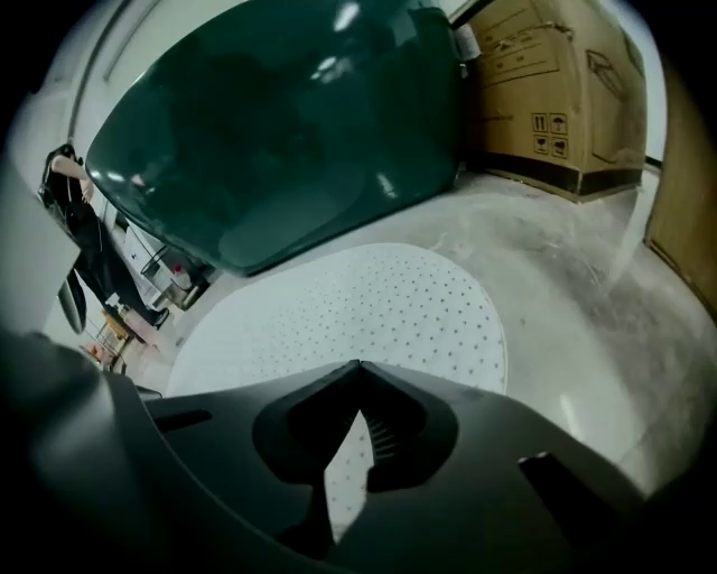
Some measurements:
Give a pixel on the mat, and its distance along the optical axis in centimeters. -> (370,308), 21.8 centimetres
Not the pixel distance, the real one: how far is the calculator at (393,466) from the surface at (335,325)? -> Not in frame.
